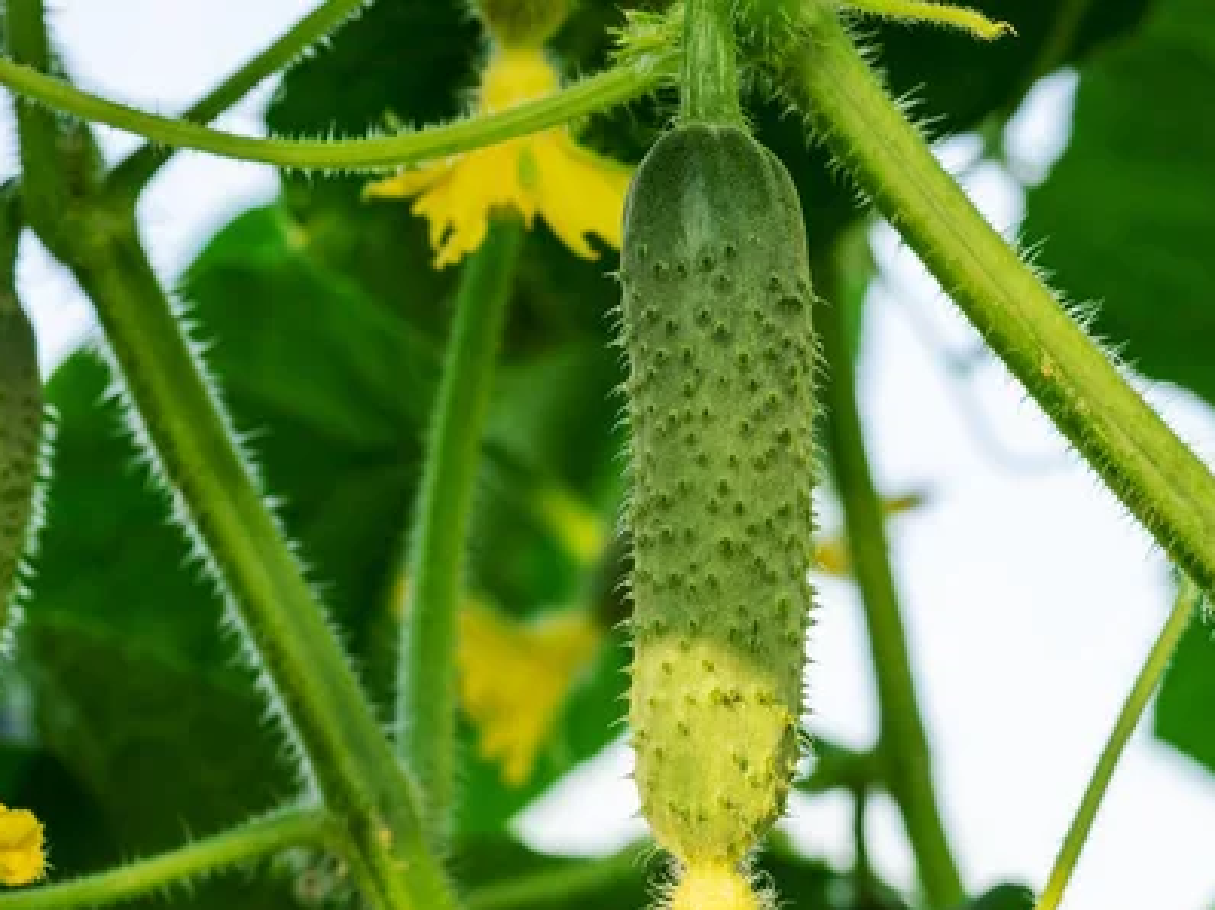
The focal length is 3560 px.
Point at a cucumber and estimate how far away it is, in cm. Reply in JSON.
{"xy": [718, 487], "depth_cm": 40.2}
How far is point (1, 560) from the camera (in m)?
0.454
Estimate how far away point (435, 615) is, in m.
0.539
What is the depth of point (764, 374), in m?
0.405
